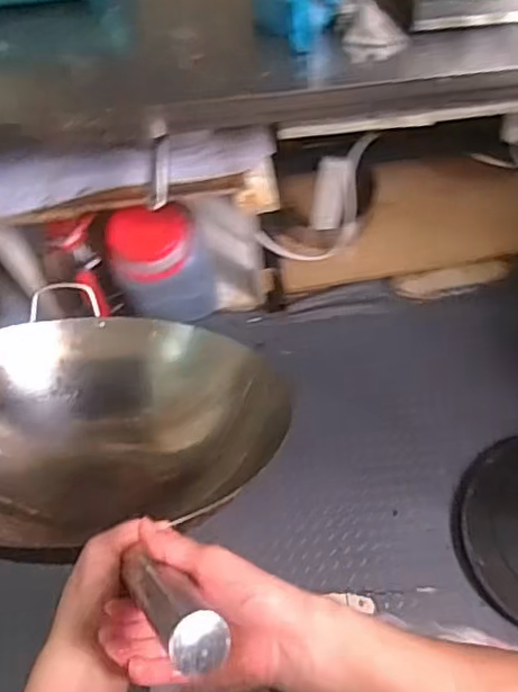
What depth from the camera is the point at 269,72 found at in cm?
96.2

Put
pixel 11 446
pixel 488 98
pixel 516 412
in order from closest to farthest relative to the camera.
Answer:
pixel 11 446
pixel 488 98
pixel 516 412

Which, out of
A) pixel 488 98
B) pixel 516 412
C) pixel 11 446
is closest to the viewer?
pixel 11 446

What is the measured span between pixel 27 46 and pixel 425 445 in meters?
1.092

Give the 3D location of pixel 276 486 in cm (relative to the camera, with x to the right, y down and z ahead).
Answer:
(4.0, 29.3, 133.6)

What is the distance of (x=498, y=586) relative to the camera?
48.03 inches

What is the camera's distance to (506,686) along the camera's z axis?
343 millimetres

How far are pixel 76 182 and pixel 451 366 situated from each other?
93.5cm

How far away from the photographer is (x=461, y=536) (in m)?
1.282

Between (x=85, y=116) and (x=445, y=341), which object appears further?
(x=445, y=341)

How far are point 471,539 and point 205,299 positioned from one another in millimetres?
780

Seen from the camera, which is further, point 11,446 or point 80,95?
point 80,95

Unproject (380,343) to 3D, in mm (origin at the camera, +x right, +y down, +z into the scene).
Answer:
(295, -3, 1551)

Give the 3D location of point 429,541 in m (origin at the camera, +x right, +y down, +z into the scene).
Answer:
(0.355, 0.406, 1.314)

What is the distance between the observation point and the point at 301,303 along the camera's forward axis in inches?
60.97

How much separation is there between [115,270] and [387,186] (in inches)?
26.16

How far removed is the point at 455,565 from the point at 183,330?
826 millimetres

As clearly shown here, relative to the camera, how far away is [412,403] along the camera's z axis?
151.4cm

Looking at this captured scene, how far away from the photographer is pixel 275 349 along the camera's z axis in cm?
154.1

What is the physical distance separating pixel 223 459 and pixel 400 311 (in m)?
0.992

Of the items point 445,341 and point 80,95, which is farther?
point 445,341

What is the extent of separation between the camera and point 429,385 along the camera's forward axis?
5.046 feet

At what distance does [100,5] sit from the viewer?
3.269ft
